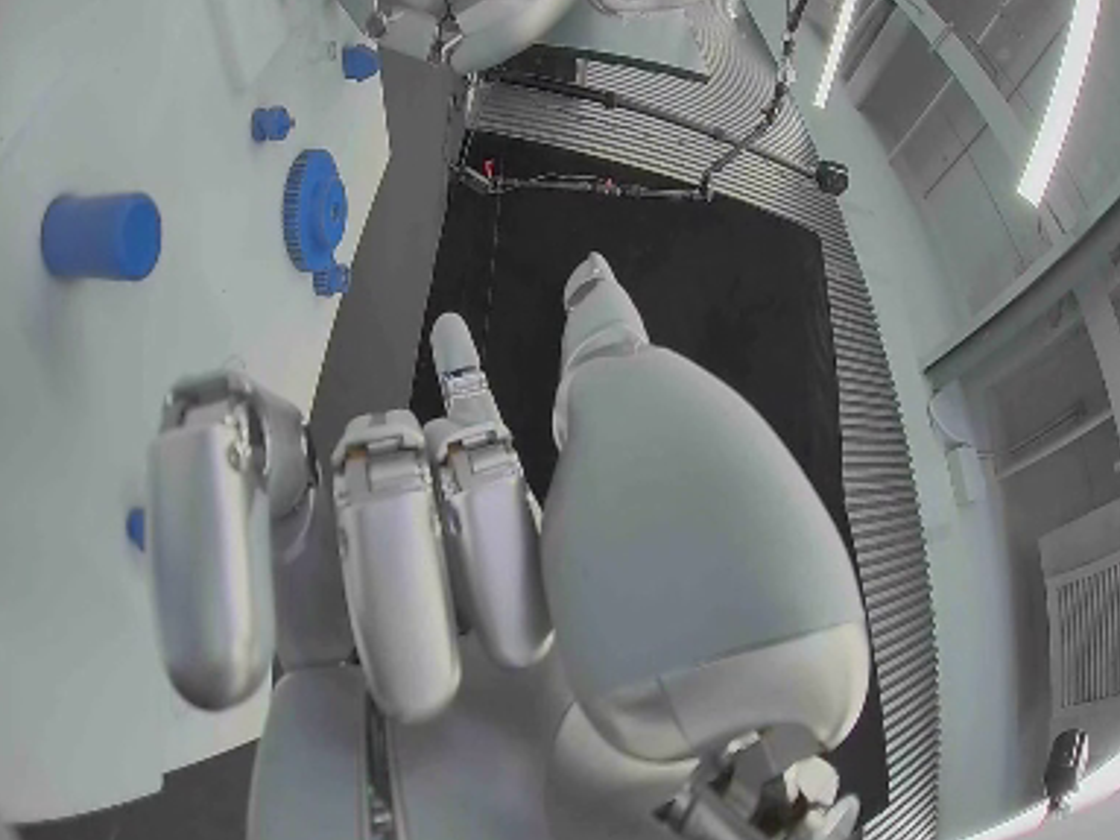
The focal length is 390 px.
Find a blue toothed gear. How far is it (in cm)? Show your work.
Position in the image: (314, 200)
Edge pixels: (313, 150), (318, 290)
Span in pixels = sqrt((318 - 313)^2 + (290 - 150)^2) = 140 px
Physical span: about 7.5 cm
Distance from the camera = focal length * physical span / span in pixels = 390 * 7.5 / 140 = 20.9 cm
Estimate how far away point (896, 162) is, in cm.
237.9
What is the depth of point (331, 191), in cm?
20.2
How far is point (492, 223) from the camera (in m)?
0.974
